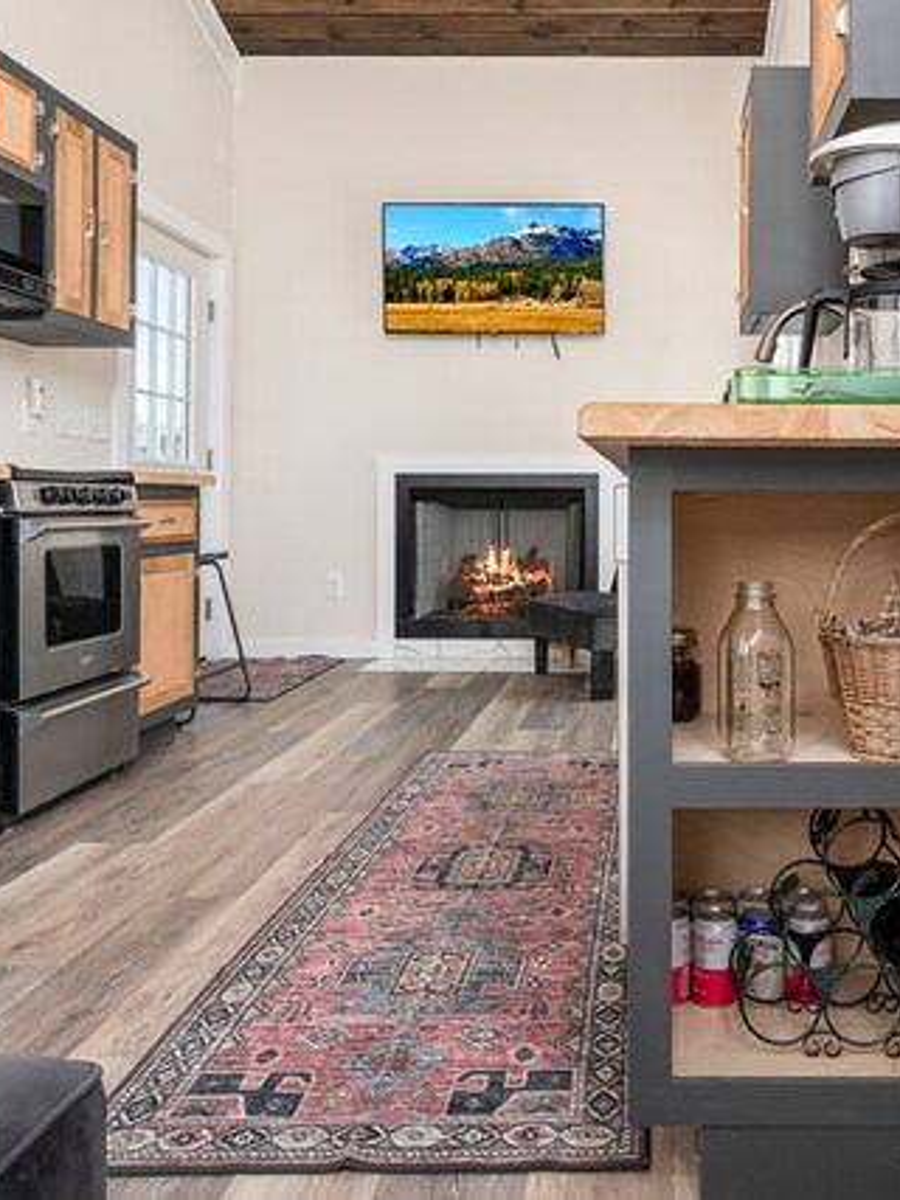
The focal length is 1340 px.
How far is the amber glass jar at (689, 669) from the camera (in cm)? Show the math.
Opposite edges: (686, 628), (687, 722)
True size ≈ 12.9 cm
Size in the image = sqrt((687 - 686)^2 + (722 - 628)^2) = 94 px
Distance from the camera = focal length * true size / size in the image = 1340 * 12.9 / 94 = 183.9 cm
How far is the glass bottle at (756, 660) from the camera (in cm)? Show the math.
Opposite edges: (756, 580), (755, 763)
True size ≈ 21.4 cm
Size in the image = sqrt((756 - 755)^2 + (763 - 580)^2) = 183 px
Distance from the camera = focal length * true size / size in the image = 1340 * 21.4 / 183 = 156.7 cm
